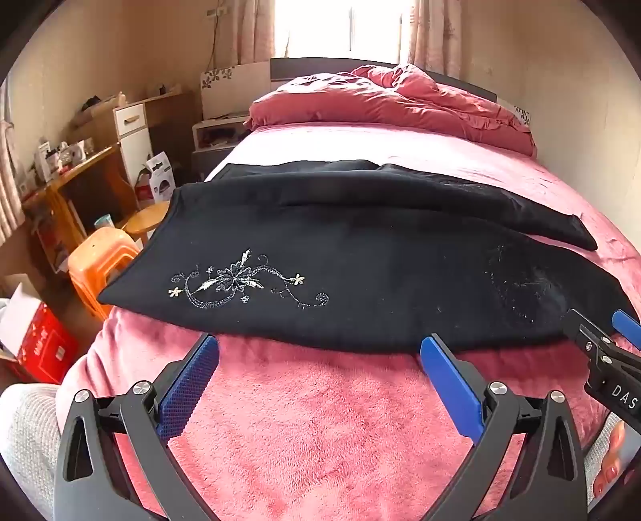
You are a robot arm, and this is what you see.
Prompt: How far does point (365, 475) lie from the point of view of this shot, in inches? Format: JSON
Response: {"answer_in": 4.5}

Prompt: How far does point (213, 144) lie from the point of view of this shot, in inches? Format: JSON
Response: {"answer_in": 57.7}

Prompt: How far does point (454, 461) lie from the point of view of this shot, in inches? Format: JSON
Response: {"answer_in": 4.4}

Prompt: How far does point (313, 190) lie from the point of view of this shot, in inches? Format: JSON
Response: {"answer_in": 12.3}

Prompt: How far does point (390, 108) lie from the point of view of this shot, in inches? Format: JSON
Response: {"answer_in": 34.3}

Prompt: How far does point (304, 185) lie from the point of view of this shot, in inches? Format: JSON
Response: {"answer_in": 12.4}

